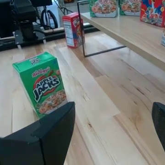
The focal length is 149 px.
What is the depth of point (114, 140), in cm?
27.3
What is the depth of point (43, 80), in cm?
28.4
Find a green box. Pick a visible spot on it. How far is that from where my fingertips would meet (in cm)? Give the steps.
Where the fingertips would meet: at (115, 108), depth ≈ 10.9 cm
Green box: at (41, 82), depth ≈ 28.3 cm
Ahead = object depth - fingertip depth = 28.3 - 10.9 = 17.4 cm
Right of the fingertips ≈ -12.4 cm
Down from the fingertips ≈ -2.0 cm
Total distance = sqrt(ahead^2 + right^2 + down^2) = sqrt(17.4^2 + (-12.4)^2 + (-2.0)^2) = 21.5 cm
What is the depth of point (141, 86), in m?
0.40
